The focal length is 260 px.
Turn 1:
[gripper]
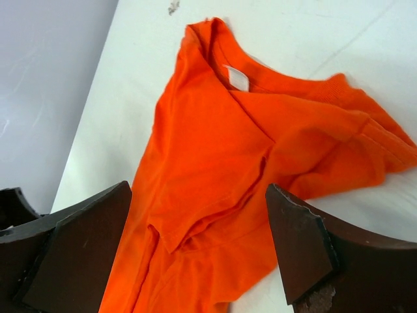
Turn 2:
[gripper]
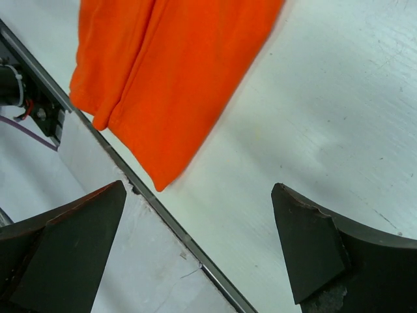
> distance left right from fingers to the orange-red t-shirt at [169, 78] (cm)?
3.2 centimeters left
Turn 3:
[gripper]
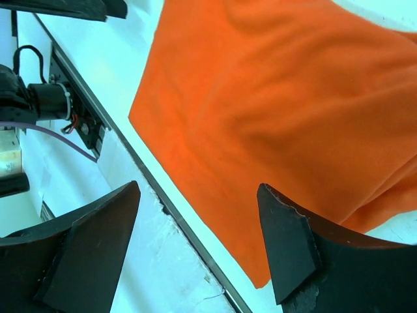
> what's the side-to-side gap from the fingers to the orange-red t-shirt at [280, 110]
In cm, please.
5.5 centimeters right
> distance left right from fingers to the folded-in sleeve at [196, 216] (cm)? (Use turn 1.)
0.5 centimeters left
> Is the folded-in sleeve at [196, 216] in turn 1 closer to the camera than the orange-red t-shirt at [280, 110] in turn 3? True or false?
false
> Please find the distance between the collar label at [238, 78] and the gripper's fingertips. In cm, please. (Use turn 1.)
13.0 centimeters
